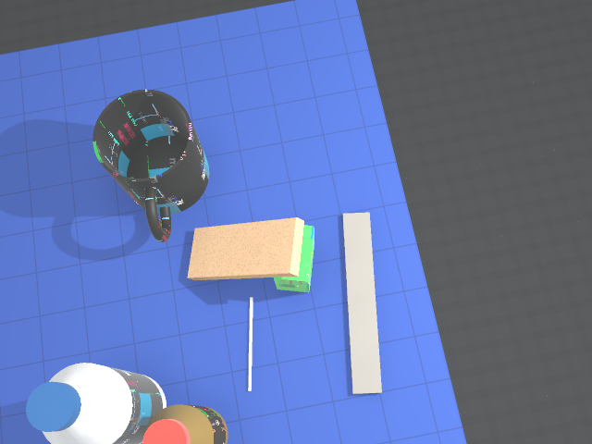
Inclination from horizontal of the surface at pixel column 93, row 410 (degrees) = 64 deg
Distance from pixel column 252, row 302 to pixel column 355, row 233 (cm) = 11.6 cm
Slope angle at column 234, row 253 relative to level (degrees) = 34 deg
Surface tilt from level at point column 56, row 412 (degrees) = 0 deg
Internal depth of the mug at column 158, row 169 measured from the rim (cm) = 9.0 cm
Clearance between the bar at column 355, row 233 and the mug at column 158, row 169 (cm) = 13.5 cm
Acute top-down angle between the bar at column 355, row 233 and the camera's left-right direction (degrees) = 88 deg
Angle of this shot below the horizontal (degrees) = 74 deg
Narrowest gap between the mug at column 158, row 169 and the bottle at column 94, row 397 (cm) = 11.3 cm
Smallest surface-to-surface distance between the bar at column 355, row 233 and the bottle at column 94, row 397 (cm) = 16.6 cm
